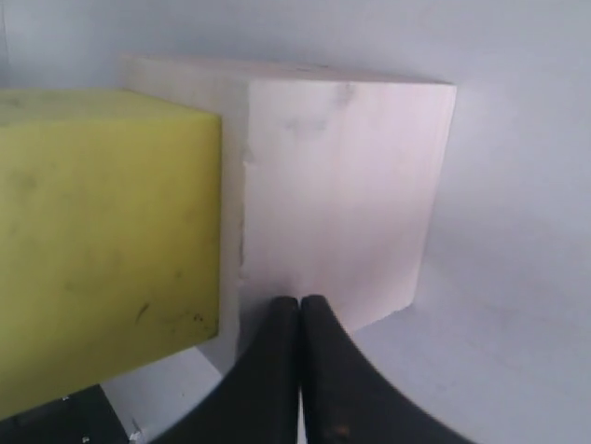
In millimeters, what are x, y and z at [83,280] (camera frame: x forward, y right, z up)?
(100, -45, -12)

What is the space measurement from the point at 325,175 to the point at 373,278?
4.9cm

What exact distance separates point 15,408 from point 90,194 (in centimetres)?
5.0

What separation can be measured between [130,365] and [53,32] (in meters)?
0.47

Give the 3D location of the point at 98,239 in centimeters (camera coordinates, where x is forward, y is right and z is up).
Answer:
(9.8, -4.2, -0.4)

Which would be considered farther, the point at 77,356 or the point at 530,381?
the point at 530,381

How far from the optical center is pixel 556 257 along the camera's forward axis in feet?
0.43

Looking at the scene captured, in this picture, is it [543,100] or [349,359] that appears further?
[543,100]

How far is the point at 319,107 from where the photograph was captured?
0.11 meters

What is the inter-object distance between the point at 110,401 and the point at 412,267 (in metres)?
0.48

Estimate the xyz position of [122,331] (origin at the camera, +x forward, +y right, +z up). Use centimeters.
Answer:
(11.0, -4.1, -2.6)

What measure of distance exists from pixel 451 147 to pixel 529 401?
0.272 feet

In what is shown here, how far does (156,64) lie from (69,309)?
6.9 cm

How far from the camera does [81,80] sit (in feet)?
1.39

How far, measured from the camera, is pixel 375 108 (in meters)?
0.12

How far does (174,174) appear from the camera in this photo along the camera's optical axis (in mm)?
104

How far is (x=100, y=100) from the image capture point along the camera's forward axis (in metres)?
0.12

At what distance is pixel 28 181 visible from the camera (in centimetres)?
8.6

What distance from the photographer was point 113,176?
0.10 meters

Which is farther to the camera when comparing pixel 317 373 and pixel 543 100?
pixel 543 100

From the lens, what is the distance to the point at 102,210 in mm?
97

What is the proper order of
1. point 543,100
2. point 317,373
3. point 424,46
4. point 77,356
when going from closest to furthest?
point 317,373 → point 77,356 → point 543,100 → point 424,46

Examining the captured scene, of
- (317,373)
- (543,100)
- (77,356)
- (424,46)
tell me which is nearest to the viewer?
(317,373)
